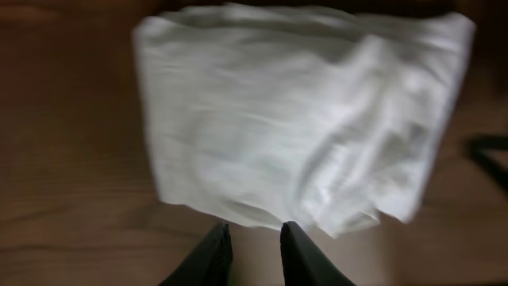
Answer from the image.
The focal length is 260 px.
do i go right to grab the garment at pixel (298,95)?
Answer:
yes
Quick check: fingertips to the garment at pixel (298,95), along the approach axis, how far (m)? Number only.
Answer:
0.092
